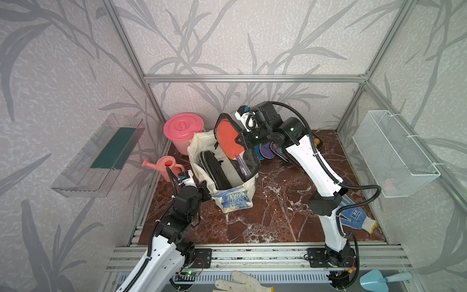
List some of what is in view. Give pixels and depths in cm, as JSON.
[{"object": "aluminium cage frame", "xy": [165, 134], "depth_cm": 96.6}, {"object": "pink bucket with lid", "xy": [176, 127], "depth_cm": 98.9}]
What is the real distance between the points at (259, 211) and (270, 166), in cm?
28.0
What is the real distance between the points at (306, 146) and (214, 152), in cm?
62.9
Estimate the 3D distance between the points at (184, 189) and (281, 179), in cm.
56.9
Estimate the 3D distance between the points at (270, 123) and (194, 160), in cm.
48.2
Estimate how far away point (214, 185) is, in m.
0.781
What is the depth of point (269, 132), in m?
0.516
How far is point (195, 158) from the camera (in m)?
0.878
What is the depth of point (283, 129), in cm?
47.9
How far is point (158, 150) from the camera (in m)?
1.168
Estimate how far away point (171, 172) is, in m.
0.640
